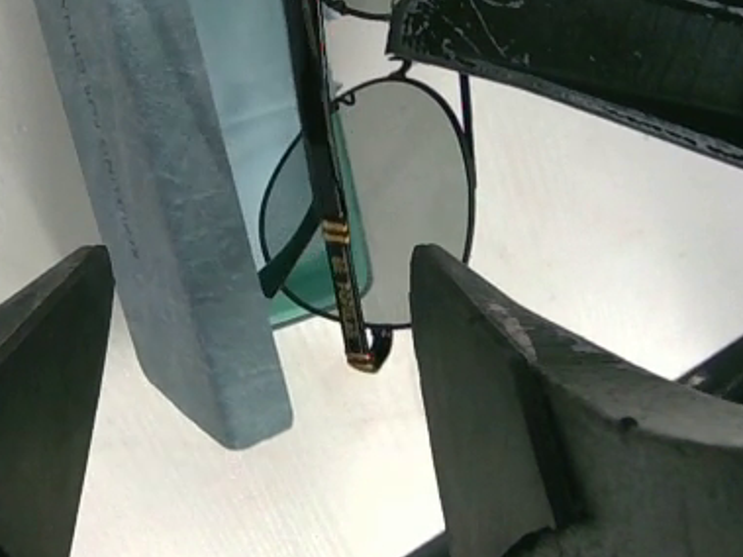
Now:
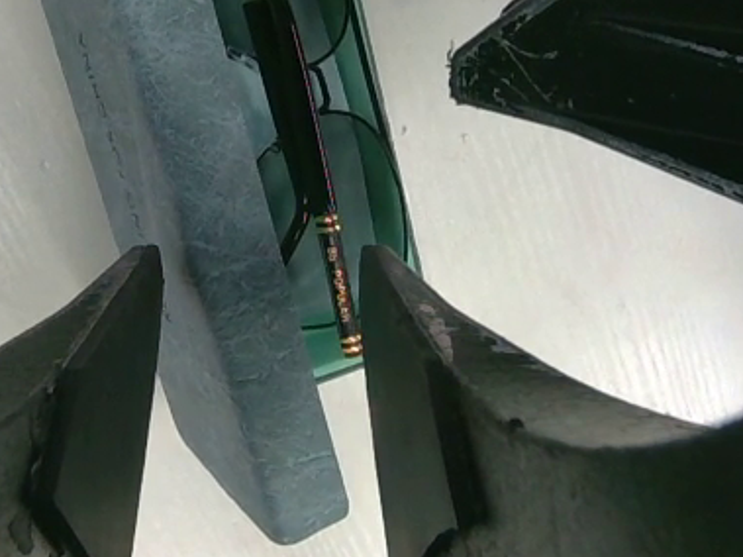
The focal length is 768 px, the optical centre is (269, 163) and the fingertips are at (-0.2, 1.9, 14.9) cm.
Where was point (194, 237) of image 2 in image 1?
[161, 169]
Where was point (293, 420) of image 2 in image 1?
[244, 335]
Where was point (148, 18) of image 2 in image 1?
out of view
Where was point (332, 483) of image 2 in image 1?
[278, 394]
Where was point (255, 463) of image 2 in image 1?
[211, 373]
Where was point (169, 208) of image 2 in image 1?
[140, 145]
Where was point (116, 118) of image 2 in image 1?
[93, 71]
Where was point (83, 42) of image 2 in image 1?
[65, 4]
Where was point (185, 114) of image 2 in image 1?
[155, 62]
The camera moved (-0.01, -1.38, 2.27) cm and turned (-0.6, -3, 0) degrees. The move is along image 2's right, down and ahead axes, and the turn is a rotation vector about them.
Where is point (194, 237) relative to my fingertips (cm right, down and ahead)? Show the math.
Match in image 1: (161, 169)
Lens distortion: small
Without the rotation = (161, 169) rotated by (0.6, 3, 0) degrees = (202, 161)
Disparity in y = 161 - 237 = -76 px
Pixels from centre = 161 - 163 = -2 px
Depth = (focal length * move down - pixels from centre * move ahead) / disparity = (768 * (-1.38) - (-2) * 2.27) / (-76) = (-1059.84 - (-4.54)) / (-76) = -1055.3 / (-76) = 13.9 cm
Right of the camera = (x - centre x) * depth / focal length = (194 - 269) * 13.9 / 768 = -1.4 cm
Down from the camera = (y - centre y) * depth / focal length = (237 - 163) * 13.9 / 768 = 1.3 cm
From the fingertips = (right, down, depth) - fingertips = (-1.4, 1.3, 13.9) - (-0.2, 1.9, 14.9) = (-1.2, -0.6, -1.0) cm
Between the fingers? maybe
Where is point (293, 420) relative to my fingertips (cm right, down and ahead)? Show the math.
Match in image 1: (244, 335)
Lens distortion: small
Without the rotation = (244, 335) rotated by (0.6, 3, 0) degrees = (284, 327)
Disparity in y = 327 - 420 = -93 px
Pixels from centre = 327 - 163 = 164 px
Depth = (focal length * move down - pixels from centre * move ahead) / disparity = (768 * (-1.38) - 164 * 2.27) / (-93) = (-1059.84 - 372.28) / (-93) = -1432.12 / (-93) = 15.4 cm
Right of the camera = (x - centre x) * depth / focal length = (293 - 269) * 15.4 / 768 = 0.5 cm
Down from the camera = (y - centre y) * depth / focal length = (420 - 163) * 15.4 / 768 = 5.2 cm
From the fingertips = (right, down, depth) - fingertips = (0.5, 5.2, 15.4) - (-0.2, 1.9, 14.9) = (0.7, 3.3, 0.5) cm
Between the fingers? no
